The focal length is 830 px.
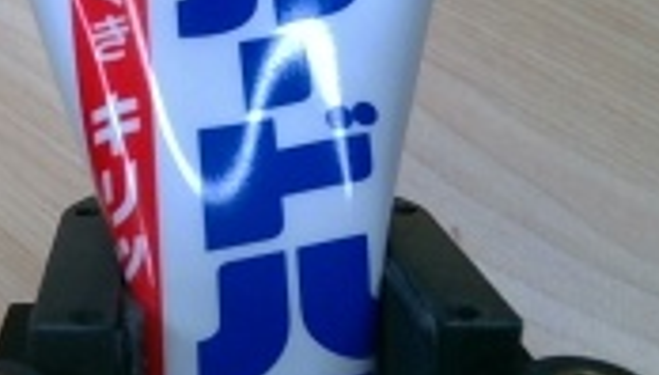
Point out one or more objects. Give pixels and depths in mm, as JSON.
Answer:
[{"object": "glossy white toothpaste tube", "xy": [244, 100], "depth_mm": 78}]

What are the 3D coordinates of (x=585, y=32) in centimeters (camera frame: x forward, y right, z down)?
(23.8, 6.7, -4.2)

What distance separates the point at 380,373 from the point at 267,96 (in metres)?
0.031

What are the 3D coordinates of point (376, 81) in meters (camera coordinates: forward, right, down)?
(0.082, 0.004, -0.010)

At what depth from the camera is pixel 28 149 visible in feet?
0.683

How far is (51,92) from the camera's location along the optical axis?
21.5 cm

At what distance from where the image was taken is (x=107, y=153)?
78 mm

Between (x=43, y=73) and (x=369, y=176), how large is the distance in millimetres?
160

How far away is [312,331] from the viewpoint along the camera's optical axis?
82 mm

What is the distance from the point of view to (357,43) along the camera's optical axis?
81 mm

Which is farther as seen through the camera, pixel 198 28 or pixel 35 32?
pixel 35 32

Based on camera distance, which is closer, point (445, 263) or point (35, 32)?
point (445, 263)

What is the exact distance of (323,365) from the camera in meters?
0.083

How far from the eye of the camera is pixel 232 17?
77mm

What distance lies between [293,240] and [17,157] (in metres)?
0.149

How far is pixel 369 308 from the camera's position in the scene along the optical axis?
3.34 inches

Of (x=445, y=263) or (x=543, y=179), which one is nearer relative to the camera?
(x=445, y=263)
